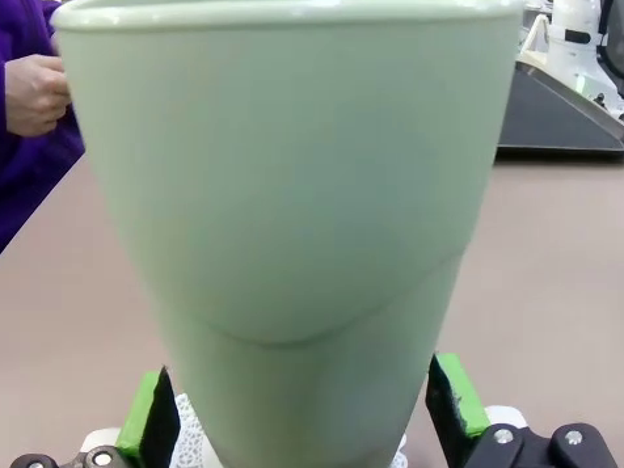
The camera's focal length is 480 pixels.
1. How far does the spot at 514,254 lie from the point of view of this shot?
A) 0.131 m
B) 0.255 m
B
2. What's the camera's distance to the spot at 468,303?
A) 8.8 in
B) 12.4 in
A
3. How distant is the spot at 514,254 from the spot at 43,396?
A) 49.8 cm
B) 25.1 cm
B
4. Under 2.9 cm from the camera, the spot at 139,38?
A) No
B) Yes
A
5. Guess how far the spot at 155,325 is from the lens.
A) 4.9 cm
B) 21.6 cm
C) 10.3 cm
B
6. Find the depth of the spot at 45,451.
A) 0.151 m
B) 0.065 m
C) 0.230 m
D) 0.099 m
A
